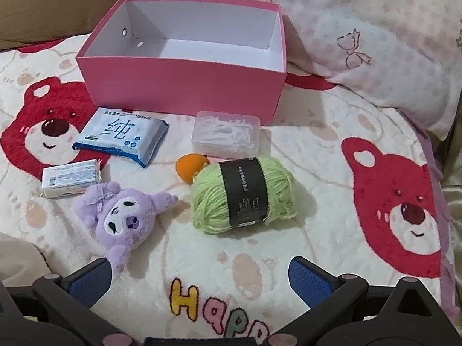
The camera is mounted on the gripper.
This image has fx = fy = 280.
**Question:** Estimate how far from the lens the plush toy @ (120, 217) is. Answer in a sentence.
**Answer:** The distance from the camera to the plush toy @ (120, 217) is 28.1cm.

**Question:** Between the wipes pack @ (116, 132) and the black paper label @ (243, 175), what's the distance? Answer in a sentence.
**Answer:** The distance separating the wipes pack @ (116, 132) and the black paper label @ (243, 175) is roughly 19.3cm.

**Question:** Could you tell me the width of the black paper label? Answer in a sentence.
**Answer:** To grasp the black paper label, the gripper must open about 4.2cm.

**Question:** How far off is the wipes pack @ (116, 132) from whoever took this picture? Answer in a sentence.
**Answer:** The wipes pack @ (116, 132) lies at roughly 37.0cm from the camera.

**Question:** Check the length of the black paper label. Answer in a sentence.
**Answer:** In real life, the black paper label is about 7.0cm long.

